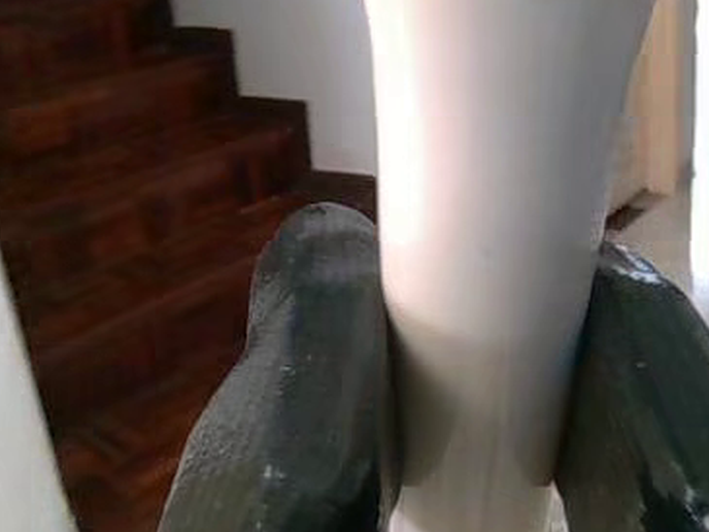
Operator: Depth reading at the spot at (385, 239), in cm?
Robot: 7.4cm
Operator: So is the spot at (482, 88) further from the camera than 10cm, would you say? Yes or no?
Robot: No
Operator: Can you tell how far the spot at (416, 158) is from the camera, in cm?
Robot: 6.5cm
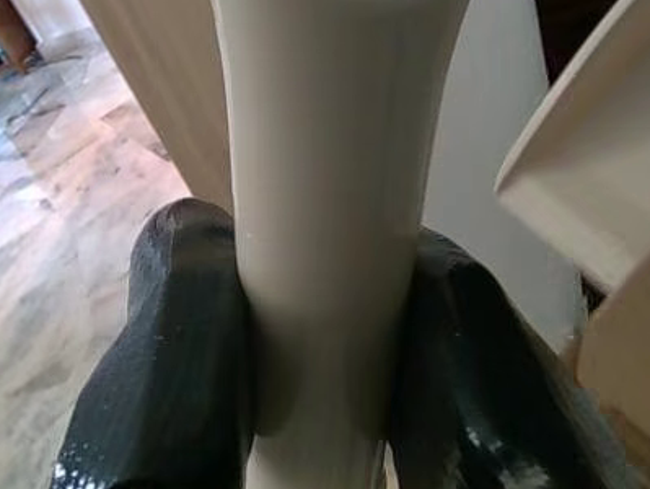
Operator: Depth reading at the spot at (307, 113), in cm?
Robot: 6.1cm
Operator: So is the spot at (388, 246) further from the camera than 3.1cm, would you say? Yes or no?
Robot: Yes
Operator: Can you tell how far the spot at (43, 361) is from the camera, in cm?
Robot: 123.9cm
